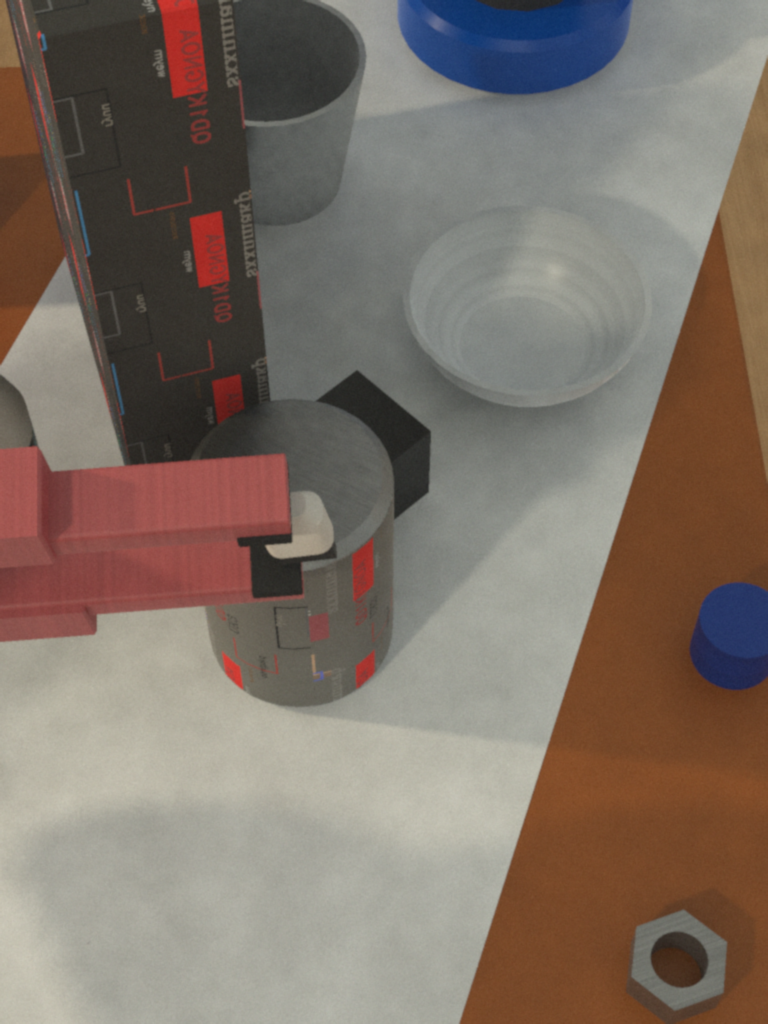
Let me know the depth of the cup seen at [292, 83]. Measure in inches. Answer in JSON.

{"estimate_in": 32.6}

Range to the cylinder seen at [732, 636], in inches? Answer in JSON.

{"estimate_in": 26.2}

I want to know how far point [427, 785] is from the camera. Measure in inches. Answer in JSON.

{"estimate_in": 25.9}

What's the depth of the can seen at [338, 592] in this frame, in inches? Answer in JSON.

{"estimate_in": 24.0}

Calculate the distance from the can seen at [338, 592] to the cylinder seen at [732, 636]. Measure in inches. Answer in JSON.

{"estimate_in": 6.4}

Quick check: how far is point [421, 768] from the cup seen at [292, 83], in inches? Answer in JSON.

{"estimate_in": 13.9}

Say how far point [580, 49] is from point [178, 994]. Measure in inches. Answer in JSON.

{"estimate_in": 19.5}

What's the depth to the nut seen at [688, 941], in inches? Answer in JSON.

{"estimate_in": 24.2}

